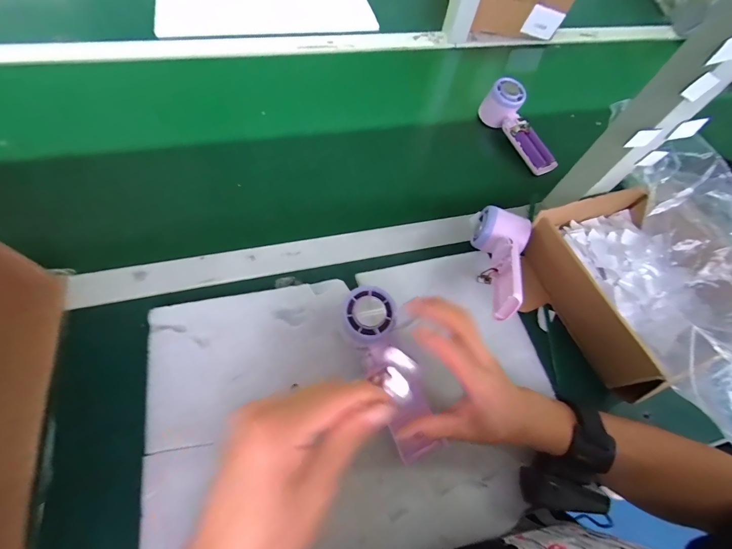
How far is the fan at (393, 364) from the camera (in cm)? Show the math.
Edge pixels: (358, 286), (422, 454)
Real span ≈ 18.0 cm
Span in pixels = √((422 − 358)² + (454 − 286)²) = 180 px
Focal length ≈ 330 px
Distance = focal length × real span / span in pixels = 330 × 18.0 / 180 = 33.0 cm
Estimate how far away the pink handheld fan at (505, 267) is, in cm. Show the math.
Edge pixels: (508, 211), (496, 319)
Real span ≈ 12.6 cm
Span in pixels = √((508 − 496)² + (319 − 211)²) = 109 px
Distance = focal length × real span / span in pixels = 330 × 12.6 / 109 = 38.1 cm
